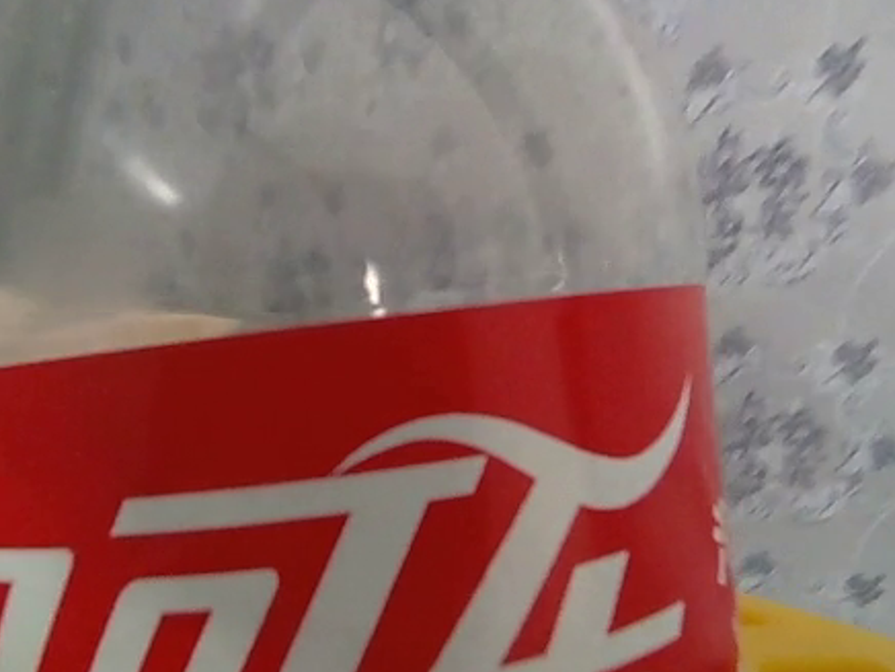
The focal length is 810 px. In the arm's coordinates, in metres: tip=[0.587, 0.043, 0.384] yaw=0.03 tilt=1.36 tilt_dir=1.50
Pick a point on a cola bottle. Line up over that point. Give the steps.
Cola bottle: at (337, 516)
Spot straight below the gripper: (399, 616)
Gap right in the picture ≈ -0.023 m
Gap up in the picture ≈ -0.019 m (as if seen from straight overhead; perspective puts the point's pixel above the landing spot)
Picture right, in the arm's axes = (cos(yaw), sin(yaw)) = (cos(0.03), sin(0.03)) = (1.000, 0.030)
Picture up, in the arm's axes = (-sin(yaw), cos(yaw)) = (-0.030, 1.000)
Move = gap right × picture right + gap up × picture up = -0.023 × (1.000, 0.030) + (-0.019) × (-0.030, 1.000) = (-0.022, -0.020) m
Target = tip + move = (0.587, 0.043) + (-0.022, -0.020) = (0.565, 0.023) m
Length of the move = √((-0.022)² + (-0.020)²) = 0.030 m
Lined up to begin with (within 0.02 m)? 0.030 ≥ 0.02, so no
